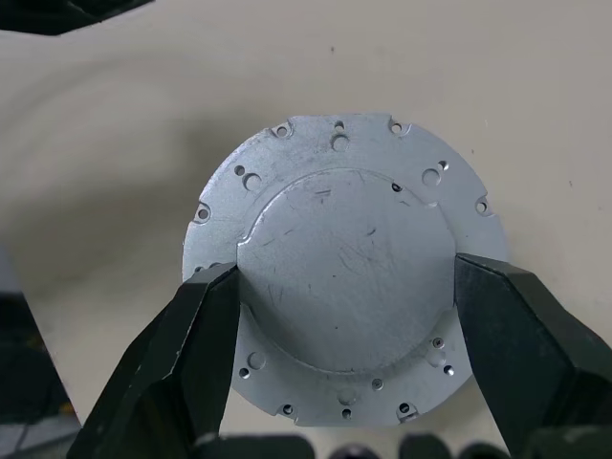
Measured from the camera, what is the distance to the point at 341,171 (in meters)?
0.097

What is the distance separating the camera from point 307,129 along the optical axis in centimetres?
9.9

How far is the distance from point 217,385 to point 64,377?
125mm

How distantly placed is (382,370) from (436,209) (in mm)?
44

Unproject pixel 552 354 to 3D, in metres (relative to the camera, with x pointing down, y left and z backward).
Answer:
(0.021, -0.042, -0.063)

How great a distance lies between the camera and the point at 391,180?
0.321 ft

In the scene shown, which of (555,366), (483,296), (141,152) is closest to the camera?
(555,366)

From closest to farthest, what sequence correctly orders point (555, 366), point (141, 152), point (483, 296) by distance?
point (555, 366), point (483, 296), point (141, 152)

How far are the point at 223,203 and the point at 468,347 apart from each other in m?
0.071

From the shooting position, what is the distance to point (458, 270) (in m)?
0.095

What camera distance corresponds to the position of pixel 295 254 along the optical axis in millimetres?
98

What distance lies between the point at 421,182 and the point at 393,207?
1.0 cm

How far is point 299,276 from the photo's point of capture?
9.8 centimetres

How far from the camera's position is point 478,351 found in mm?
84

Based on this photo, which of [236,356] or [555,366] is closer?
[555,366]

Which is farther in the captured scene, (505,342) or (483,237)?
(483,237)

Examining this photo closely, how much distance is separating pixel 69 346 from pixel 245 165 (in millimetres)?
129

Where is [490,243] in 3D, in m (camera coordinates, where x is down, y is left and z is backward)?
(0.004, -0.050, -0.099)

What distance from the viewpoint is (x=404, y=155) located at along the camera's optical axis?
9.8 centimetres

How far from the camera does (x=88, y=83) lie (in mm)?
228

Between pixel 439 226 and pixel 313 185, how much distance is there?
0.112 ft

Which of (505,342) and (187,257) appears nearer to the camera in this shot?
(505,342)

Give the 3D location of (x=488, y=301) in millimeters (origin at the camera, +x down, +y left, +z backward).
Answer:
(15, -40, -81)
